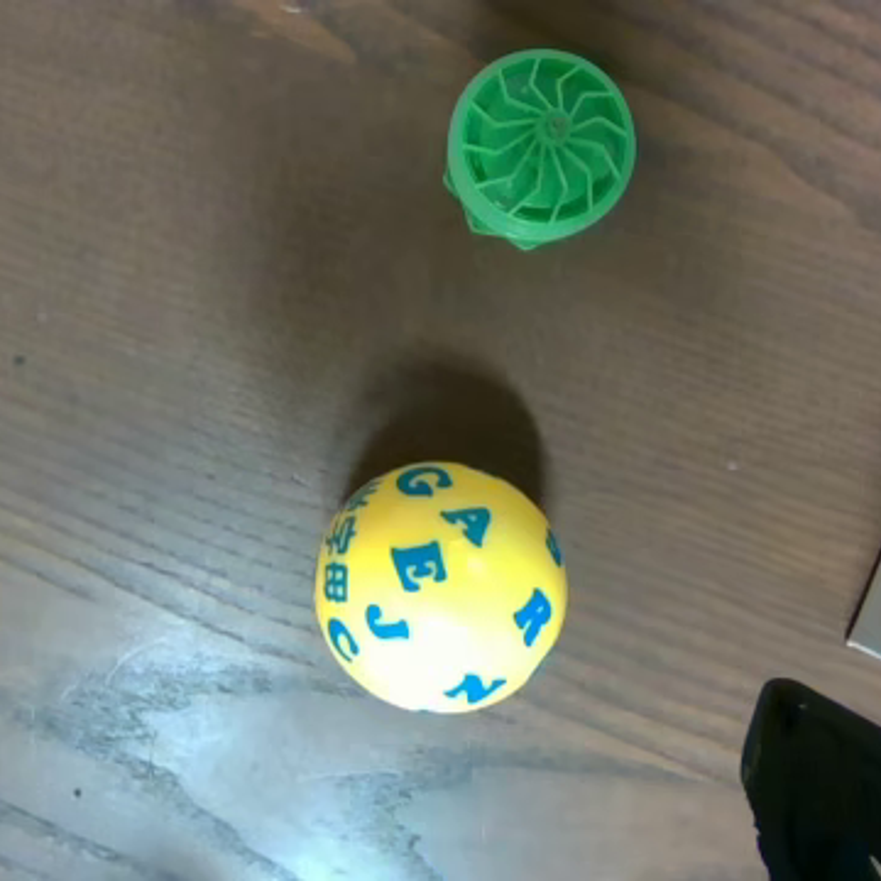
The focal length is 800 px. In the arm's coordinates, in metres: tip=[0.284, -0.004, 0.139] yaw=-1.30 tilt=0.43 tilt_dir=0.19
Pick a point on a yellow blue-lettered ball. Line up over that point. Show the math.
Yellow blue-lettered ball: pixel (439, 559)
Going straight down, the gripper lands at: (336, 569)
Offset right in the picture ~ 0.023 m
Offset up in the picture ~ 0.005 m
Picture right, in the arm's axes = (cos(yaw), sin(yaw)) = (cos(-1.30), sin(-1.30)) = (0.267, -0.964)
Picture up, in the arm's axes = (-sin(yaw), cos(yaw)) = (0.964, 0.267)
Move = offset right * picture right + offset up * picture up = 0.023 * (0.267, -0.964) + 0.005 * (0.964, 0.267) = (0.011, -0.021) m
Target = tip + move = (0.284, -0.004) + (0.011, -0.021) = (0.295, -0.025) m
Distance to move = sqrt(0.011**2 + (-0.021)**2) = 0.024 m
Lined up before moving (within 0.02 m)? 0.024 >= 0.02, so no
